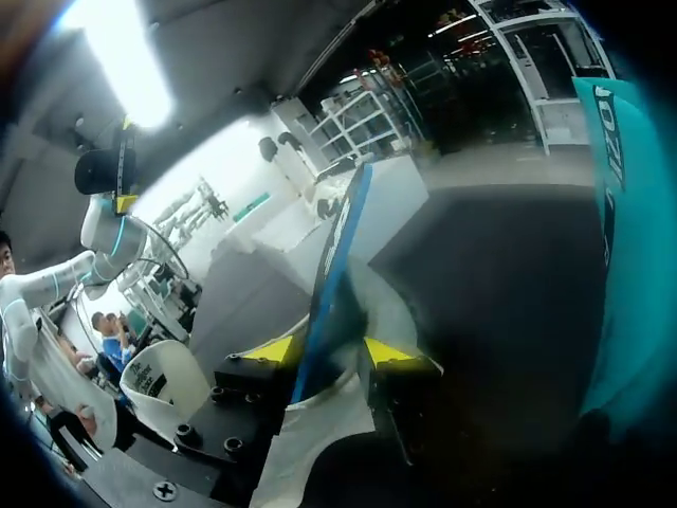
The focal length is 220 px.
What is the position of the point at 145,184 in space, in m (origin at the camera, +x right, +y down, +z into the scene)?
(-3.902, -1.513, 3.280)

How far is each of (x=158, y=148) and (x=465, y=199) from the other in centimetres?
532.4

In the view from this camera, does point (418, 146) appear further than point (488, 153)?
Yes

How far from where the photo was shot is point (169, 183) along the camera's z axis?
349.4cm

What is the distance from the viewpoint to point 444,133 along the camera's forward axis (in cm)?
329.3

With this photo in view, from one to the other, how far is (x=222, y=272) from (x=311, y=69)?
177.34 inches

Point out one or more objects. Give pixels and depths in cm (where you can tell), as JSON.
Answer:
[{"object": "insole", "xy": [333, 266]}, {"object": "white shoe", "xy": [318, 434], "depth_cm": 15.8}]

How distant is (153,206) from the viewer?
11.181 feet

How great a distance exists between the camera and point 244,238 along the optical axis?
37.83 inches

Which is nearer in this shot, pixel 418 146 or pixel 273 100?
pixel 418 146

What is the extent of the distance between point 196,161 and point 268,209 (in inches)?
158.33

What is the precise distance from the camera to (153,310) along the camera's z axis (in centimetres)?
155.1

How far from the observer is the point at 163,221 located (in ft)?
3.899

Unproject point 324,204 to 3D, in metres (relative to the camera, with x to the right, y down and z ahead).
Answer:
(-0.018, -0.121, 0.511)

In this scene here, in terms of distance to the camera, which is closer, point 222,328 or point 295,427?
point 295,427

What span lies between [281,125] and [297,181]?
1.395 meters

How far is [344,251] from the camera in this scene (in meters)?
0.106

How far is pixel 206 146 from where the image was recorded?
12.165ft
